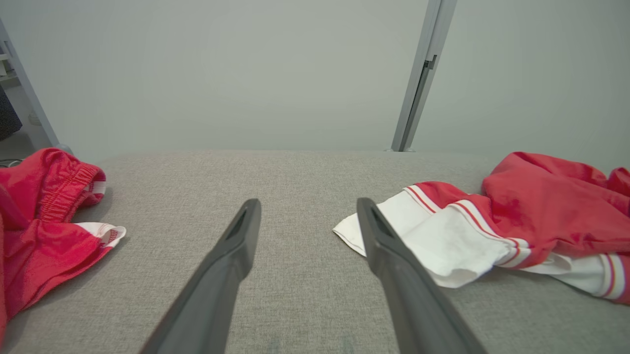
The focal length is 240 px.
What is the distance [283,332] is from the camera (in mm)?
166

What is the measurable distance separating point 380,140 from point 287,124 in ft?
0.917

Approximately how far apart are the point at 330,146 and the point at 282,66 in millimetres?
255

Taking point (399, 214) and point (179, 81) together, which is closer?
point (399, 214)

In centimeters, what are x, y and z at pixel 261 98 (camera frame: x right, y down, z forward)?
(-14.2, -23.5, 62.9)

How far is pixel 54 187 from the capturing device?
0.679 feet

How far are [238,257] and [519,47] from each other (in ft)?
2.834

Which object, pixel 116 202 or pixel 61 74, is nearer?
pixel 116 202

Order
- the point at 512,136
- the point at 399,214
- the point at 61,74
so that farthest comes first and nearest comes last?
the point at 512,136
the point at 61,74
the point at 399,214

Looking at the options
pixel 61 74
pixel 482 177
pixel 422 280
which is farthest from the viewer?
pixel 61 74

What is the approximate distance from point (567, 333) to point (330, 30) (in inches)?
24.86

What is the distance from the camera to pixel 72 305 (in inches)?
6.73

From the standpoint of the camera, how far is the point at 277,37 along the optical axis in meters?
0.553

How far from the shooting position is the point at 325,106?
0.656 meters

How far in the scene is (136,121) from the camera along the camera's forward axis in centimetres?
63.3

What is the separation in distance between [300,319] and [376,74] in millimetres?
614

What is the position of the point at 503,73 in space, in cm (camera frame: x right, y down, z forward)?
(51.4, -31.6, 64.2)

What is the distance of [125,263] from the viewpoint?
0.203m

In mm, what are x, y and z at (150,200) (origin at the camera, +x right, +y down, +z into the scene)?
(-191, 15, 275)

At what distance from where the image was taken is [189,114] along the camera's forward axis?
63.6 centimetres

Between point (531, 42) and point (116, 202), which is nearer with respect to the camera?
point (116, 202)

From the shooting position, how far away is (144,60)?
553mm

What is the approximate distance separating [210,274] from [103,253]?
20.7 cm
